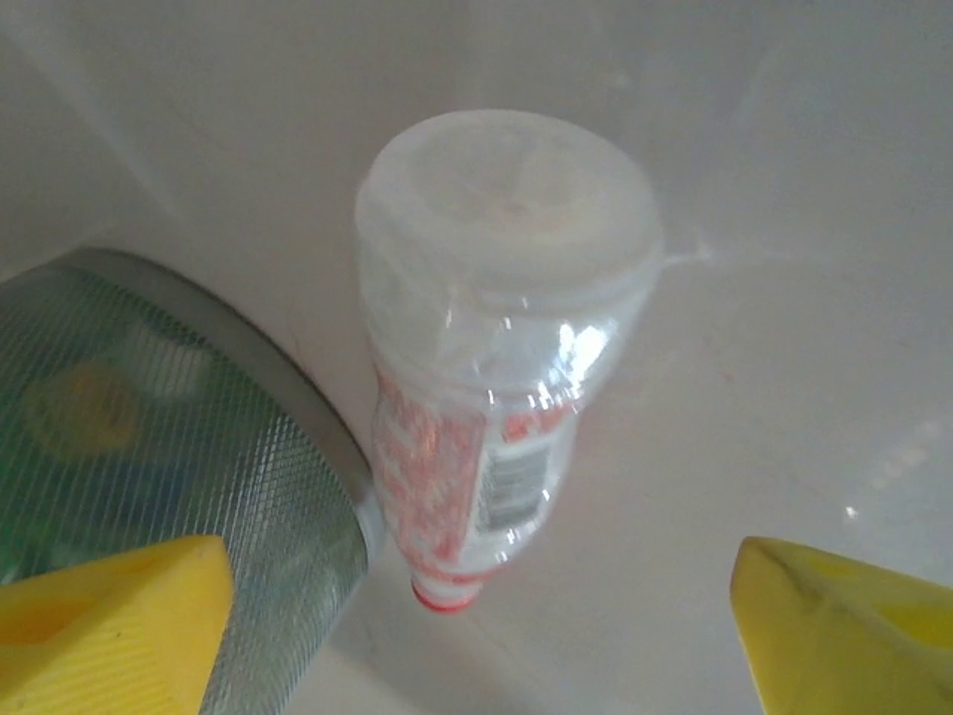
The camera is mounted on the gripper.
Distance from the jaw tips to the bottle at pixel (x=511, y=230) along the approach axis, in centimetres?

2.3

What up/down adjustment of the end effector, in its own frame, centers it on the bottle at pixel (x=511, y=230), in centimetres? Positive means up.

4.9

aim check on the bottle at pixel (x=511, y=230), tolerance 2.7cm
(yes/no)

No.

